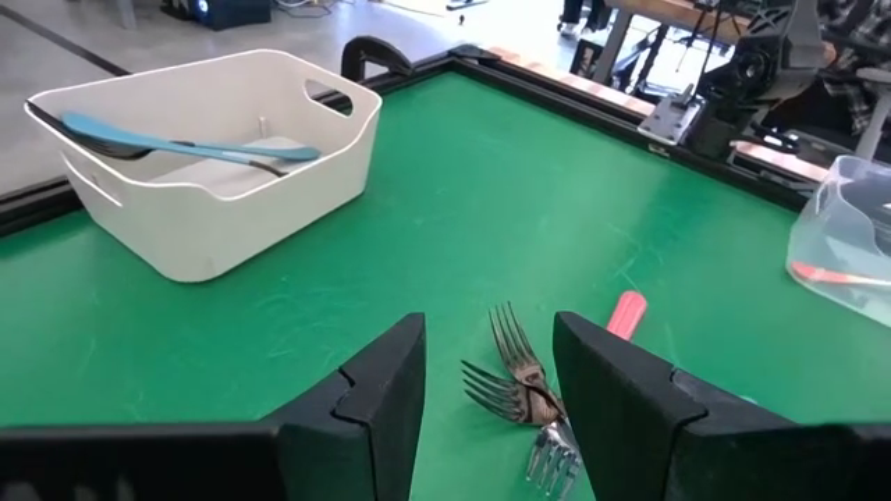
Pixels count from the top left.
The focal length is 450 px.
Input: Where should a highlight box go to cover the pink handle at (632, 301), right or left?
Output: right
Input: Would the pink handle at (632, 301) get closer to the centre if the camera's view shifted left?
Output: no
